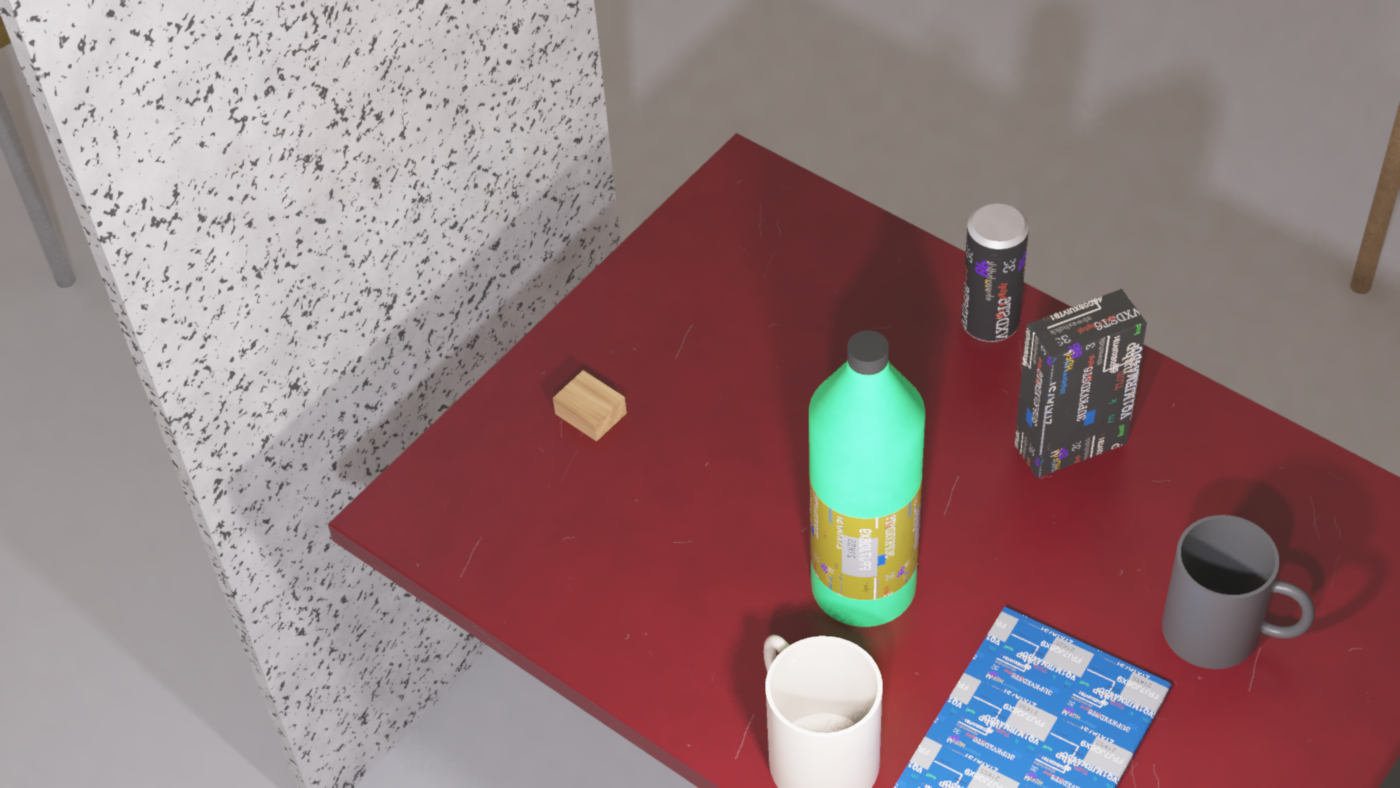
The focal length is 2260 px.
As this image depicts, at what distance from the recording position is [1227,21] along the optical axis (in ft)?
11.089

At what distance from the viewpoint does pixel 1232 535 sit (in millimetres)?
1809

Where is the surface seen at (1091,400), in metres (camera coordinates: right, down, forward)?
(0.329, 0.005, 1.897)

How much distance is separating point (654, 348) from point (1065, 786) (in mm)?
566

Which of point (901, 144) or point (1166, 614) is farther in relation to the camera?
point (901, 144)

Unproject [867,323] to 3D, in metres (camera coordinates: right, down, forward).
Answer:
(0.154, -0.065, 2.072)

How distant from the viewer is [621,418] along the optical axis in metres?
2.016

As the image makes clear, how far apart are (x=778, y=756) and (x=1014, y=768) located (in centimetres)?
19.0

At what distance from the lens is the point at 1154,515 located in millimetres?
1925

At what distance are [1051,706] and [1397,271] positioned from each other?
148.1 cm

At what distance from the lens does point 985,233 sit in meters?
1.954

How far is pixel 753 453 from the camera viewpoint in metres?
1.985

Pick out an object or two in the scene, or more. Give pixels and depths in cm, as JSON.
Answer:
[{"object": "block", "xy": [589, 405], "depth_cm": 199.8}, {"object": "mug", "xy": [1226, 570], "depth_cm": 184.8}]

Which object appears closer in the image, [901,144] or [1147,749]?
[1147,749]

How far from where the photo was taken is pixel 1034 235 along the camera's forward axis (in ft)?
10.275

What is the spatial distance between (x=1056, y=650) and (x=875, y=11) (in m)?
1.779

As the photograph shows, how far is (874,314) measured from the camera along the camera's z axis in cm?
207.8

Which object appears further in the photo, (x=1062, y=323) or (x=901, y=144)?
(x=901, y=144)
